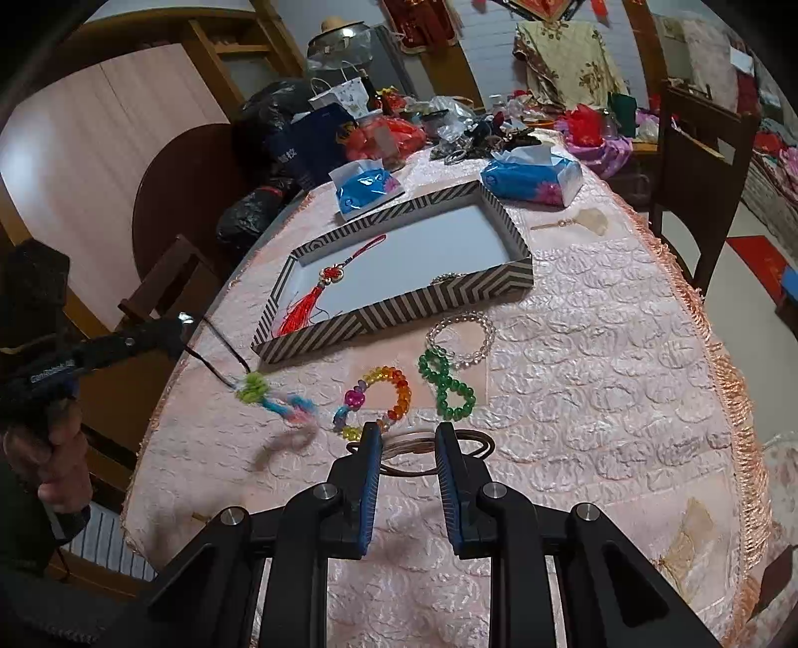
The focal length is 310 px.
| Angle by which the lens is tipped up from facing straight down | 49° |
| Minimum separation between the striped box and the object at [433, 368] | 4.2 cm |
